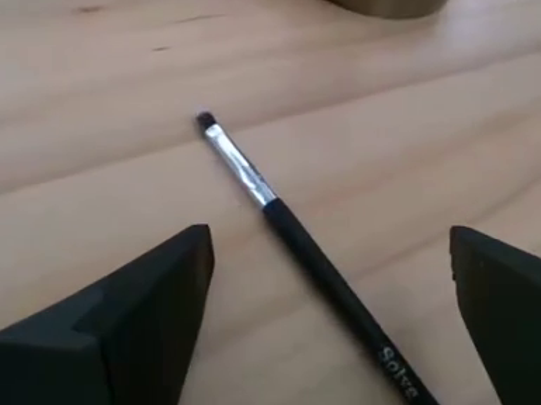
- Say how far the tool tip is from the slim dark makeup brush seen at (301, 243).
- 8 mm.
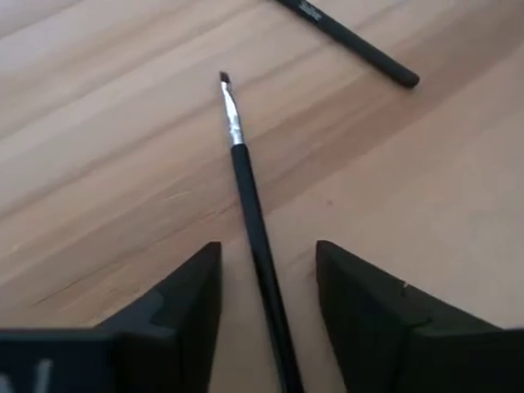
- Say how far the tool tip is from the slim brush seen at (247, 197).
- 30 mm.
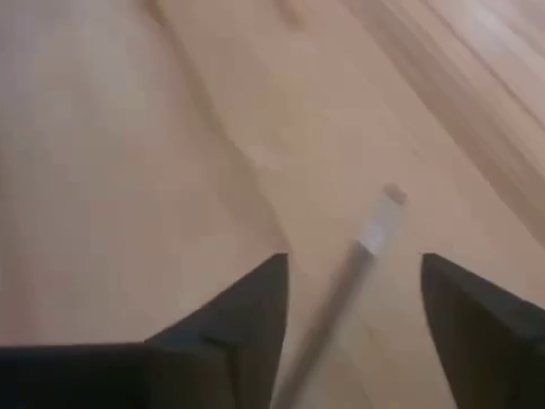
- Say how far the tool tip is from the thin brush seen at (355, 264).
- 76 mm.
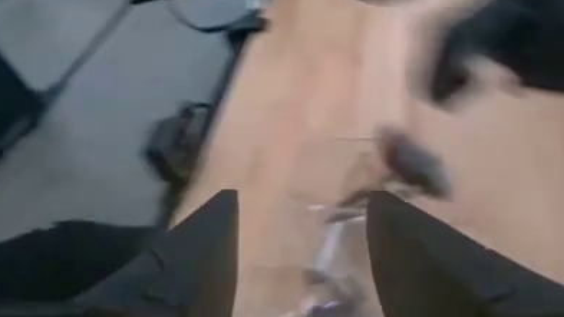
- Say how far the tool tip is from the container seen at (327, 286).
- 233 mm.
